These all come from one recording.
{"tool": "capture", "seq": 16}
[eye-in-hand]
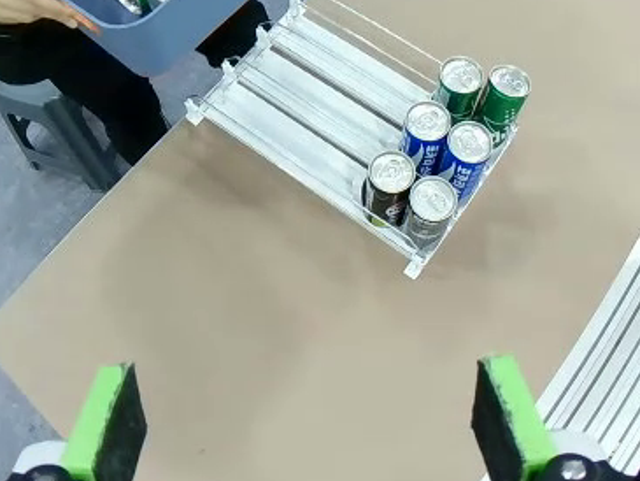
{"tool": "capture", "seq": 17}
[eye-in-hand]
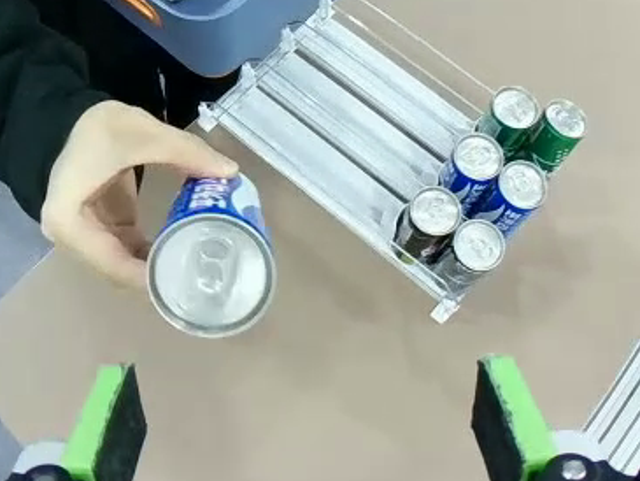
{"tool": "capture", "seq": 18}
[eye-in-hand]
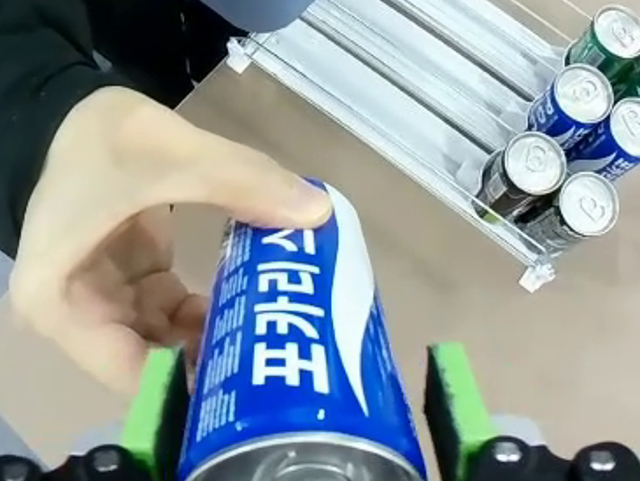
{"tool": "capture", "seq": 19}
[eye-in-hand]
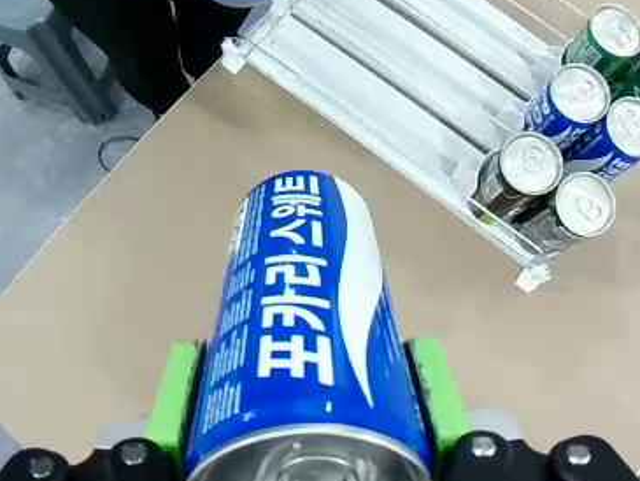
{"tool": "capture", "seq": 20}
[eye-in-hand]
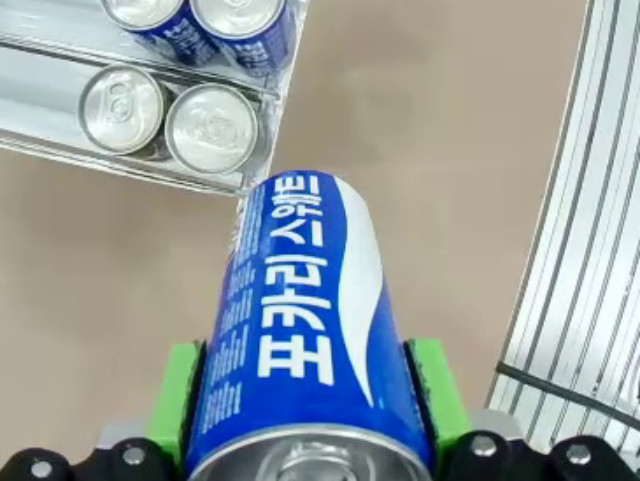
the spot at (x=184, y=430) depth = 0.120 m.
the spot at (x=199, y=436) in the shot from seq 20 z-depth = 0.112 m.
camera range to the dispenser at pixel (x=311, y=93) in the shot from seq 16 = 0.849 m.
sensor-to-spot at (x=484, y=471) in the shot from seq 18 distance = 0.101 m.
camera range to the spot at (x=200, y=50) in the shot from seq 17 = 0.505 m.
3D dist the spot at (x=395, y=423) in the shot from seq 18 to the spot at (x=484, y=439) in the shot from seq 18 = 0.020 m.
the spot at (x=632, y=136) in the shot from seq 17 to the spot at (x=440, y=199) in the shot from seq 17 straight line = 0.372 m.
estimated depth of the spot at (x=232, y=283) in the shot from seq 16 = 0.775 m.
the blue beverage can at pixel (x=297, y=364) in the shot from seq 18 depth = 0.127 m.
